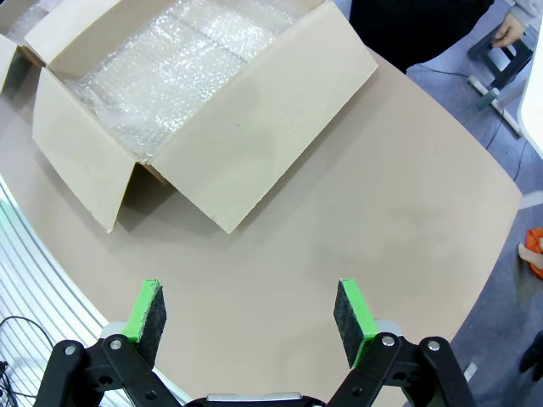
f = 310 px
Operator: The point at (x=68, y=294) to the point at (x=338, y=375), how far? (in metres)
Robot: 0.522 meters
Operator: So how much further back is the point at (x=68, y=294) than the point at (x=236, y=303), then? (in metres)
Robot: 0.124 meters
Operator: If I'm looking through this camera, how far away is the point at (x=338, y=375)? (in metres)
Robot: 0.370 meters
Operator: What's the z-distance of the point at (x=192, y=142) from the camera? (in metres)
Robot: 0.321 meters
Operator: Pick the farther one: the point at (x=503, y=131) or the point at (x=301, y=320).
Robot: the point at (x=503, y=131)
